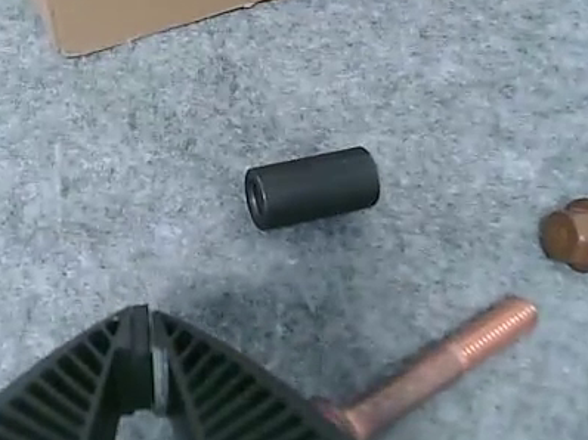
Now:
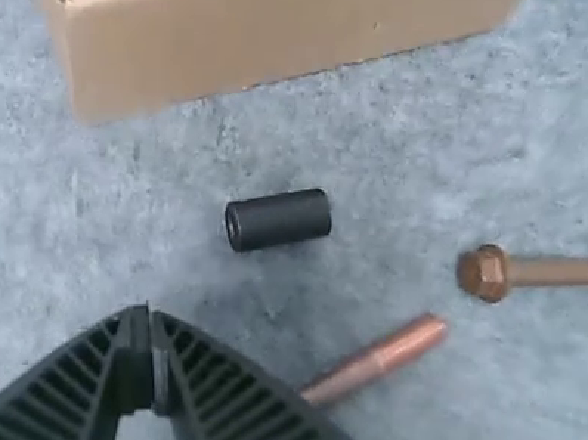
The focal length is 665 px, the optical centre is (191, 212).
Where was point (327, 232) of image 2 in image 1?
[373, 201]
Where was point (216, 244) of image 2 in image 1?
[235, 223]
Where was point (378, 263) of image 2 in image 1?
[440, 237]
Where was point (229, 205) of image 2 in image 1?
[250, 173]
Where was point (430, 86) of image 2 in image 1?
[479, 30]
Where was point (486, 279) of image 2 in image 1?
[585, 239]
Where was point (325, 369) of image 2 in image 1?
[388, 371]
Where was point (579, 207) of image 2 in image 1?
out of view
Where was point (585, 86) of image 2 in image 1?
out of view
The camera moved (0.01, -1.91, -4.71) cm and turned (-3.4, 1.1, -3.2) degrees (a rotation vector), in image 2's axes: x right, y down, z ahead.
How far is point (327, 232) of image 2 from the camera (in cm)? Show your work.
Match in image 1: (373, 201)
Lens distortion: small
Corrected for the turn = (373, 201) rotated by (3.4, -1.1, 3.2) degrees = (361, 171)
Shift in y = 171 - 232 = -61 px
Pixels from centre = 171 - 212 = -41 px
Depth = (focal length * move down - pixels from centre * move ahead) / shift = (665 * (-1.91) - (-41) * (-4.71)) / (-61) = (-1270.15 - 193.11) / (-61) = -1463.26 / (-61) = 24.0 cm
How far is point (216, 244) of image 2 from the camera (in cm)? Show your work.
Match in image 1: (235, 223)
Lens distortion: small
Corrected for the turn = (235, 223) rotated by (3.4, -1.1, 3.2) degrees = (223, 186)
Shift in y = 186 - 244 = -58 px
Pixels from centre = 186 - 212 = -26 px
Depth = (focal length * move down - pixels from centre * move ahead) / shift = (665 * (-1.91) - (-26) * (-4.71)) / (-58) = (-1270.15 - 122.46) / (-58) = -1392.61 / (-58) = 24.0 cm
